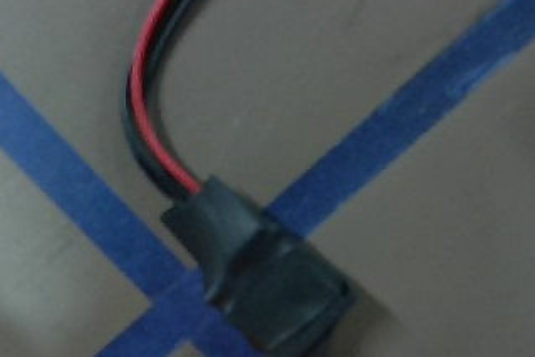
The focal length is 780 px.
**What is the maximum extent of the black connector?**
3.5 centimeters

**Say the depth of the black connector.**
14.1 centimeters

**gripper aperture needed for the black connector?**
1.9 centimeters

